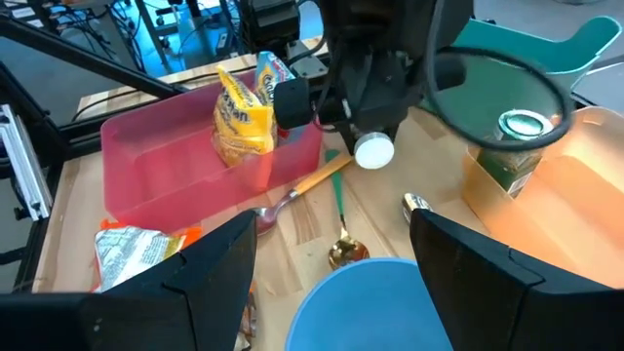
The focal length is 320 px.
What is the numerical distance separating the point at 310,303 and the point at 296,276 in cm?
8.9

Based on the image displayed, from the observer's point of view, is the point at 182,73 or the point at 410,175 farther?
the point at 182,73

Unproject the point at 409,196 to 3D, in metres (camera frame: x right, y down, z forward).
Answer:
(0.107, 0.026, 0.347)

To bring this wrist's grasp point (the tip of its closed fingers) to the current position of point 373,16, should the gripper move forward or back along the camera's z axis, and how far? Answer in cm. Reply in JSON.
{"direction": "forward", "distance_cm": 11.0}

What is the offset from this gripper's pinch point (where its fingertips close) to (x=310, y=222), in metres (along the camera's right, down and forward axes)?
(-0.011, 0.039, 0.258)

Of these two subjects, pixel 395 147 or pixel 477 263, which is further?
pixel 395 147

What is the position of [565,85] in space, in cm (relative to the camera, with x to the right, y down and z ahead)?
(27.2, -9.4, 33.7)

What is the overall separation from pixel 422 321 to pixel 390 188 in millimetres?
166

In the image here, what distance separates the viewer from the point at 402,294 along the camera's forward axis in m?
0.262

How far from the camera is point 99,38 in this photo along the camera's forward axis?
134.3 cm

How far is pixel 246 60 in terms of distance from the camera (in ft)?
2.094

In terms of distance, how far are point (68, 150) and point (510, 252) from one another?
574mm

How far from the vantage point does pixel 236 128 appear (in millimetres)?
373

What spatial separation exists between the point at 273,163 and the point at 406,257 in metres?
0.179

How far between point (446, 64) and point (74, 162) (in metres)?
0.522

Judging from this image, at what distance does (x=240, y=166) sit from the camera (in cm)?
35.1

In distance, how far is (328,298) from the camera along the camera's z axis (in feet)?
0.813

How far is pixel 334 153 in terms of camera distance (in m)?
0.438

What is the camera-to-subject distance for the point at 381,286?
0.261 meters

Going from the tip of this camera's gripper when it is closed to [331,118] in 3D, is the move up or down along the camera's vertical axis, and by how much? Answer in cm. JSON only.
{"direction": "up", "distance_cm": 7.3}

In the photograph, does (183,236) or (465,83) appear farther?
(465,83)

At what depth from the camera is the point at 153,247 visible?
292 millimetres

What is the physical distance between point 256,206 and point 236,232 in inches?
12.04

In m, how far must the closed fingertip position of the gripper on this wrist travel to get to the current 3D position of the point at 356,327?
0.196

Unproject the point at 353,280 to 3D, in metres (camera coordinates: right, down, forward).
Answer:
(0.034, 0.086, 0.254)

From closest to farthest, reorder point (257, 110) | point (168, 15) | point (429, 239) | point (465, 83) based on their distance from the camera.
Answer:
point (429, 239) → point (257, 110) → point (465, 83) → point (168, 15)

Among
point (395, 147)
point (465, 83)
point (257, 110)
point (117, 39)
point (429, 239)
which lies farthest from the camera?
point (117, 39)
